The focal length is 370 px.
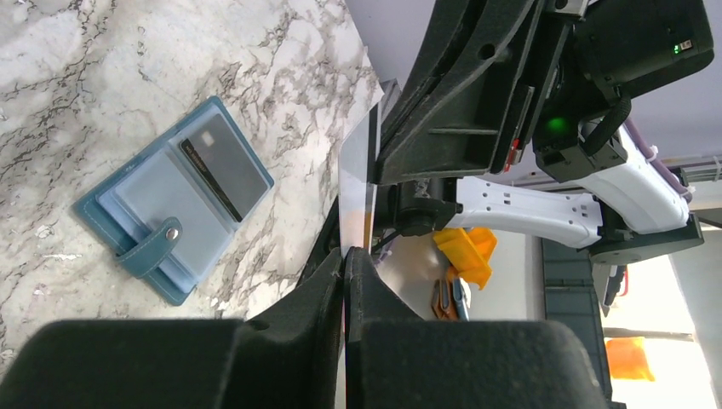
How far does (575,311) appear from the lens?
7.374 ft

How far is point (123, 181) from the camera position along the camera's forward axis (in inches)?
9.68

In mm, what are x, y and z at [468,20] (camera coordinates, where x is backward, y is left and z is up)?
(-186, -53, 95)

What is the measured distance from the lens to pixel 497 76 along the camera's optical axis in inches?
7.51

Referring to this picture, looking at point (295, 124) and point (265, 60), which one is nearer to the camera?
point (265, 60)

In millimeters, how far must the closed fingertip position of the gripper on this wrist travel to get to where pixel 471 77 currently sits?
102

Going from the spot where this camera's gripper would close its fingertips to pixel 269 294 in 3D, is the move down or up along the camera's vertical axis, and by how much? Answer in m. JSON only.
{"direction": "down", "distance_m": 0.069}

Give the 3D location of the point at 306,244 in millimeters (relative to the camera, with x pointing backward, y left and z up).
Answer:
(-439, 69, -41)

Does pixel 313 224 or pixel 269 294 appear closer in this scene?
pixel 269 294

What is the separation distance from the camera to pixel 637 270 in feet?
7.698

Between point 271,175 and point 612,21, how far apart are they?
0.305 m

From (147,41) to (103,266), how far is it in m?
0.173

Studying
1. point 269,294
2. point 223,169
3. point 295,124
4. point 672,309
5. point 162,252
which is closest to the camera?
point 162,252

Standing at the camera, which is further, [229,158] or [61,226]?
[229,158]

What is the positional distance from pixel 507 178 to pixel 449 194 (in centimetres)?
35.9

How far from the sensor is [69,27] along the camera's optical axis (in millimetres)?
237

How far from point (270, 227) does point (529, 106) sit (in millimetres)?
276

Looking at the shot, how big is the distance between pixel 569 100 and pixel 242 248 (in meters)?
0.306

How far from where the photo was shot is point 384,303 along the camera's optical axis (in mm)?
88

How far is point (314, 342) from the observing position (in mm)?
61

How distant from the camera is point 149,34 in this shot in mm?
285

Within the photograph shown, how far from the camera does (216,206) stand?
1.033ft

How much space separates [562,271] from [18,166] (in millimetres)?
2716

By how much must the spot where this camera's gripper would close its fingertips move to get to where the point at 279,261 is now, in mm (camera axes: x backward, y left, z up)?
(-246, 84, -37)

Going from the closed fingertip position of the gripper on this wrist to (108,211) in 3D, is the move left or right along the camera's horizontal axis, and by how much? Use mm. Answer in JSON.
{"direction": "left", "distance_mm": 158}

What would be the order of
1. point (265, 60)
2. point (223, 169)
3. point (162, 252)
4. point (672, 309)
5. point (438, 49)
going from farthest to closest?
point (672, 309)
point (265, 60)
point (223, 169)
point (162, 252)
point (438, 49)

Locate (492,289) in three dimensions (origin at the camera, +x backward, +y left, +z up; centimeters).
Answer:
(-254.9, -88.6, -55.4)
